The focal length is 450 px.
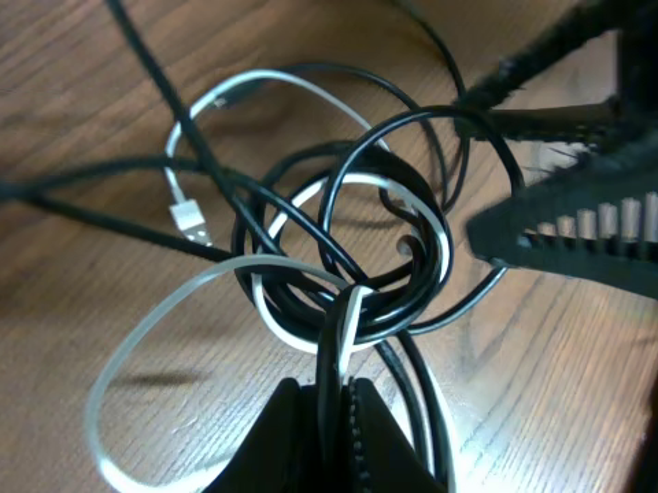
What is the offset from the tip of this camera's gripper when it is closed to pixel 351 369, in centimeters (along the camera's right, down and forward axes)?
(1.4, 3.7, 16.3)

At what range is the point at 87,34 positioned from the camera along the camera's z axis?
24.0cm

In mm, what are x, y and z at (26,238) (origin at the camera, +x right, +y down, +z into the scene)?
(-147, -4, 213)

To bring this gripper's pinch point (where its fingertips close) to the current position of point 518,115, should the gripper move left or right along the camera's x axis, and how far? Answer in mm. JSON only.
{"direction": "right", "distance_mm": 74}

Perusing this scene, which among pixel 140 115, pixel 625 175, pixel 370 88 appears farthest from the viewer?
pixel 370 88

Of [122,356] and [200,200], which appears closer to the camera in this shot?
[122,356]

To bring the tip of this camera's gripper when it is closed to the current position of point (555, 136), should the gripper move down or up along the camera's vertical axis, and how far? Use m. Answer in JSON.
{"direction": "up", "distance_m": 0.076}

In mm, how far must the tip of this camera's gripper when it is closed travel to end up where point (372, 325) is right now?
45

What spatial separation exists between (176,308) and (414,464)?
0.635 feet

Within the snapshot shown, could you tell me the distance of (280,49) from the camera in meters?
0.279

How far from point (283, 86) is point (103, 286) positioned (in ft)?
0.510

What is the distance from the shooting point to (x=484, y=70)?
0.335 m

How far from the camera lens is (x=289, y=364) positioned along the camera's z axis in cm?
24.7

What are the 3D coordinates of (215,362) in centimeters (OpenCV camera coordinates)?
(-6.0, 6.1, 23.3)

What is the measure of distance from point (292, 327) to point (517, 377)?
21.7 cm

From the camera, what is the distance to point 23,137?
0.724ft

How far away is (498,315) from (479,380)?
1.78 inches

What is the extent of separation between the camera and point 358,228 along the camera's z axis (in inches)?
10.85

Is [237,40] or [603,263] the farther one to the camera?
[237,40]

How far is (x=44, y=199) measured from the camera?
0.219 m

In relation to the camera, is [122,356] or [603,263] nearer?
[603,263]

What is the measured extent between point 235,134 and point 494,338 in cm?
21.1

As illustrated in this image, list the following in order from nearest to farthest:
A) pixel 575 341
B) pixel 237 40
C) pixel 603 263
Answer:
pixel 603 263 < pixel 237 40 < pixel 575 341

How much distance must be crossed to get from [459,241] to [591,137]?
0.140 m

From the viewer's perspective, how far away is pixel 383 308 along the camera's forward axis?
0.140 metres

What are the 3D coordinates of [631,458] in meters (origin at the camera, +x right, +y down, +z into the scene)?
(0.218, 0.153, 0.318)

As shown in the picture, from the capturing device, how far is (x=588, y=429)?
12.20 inches
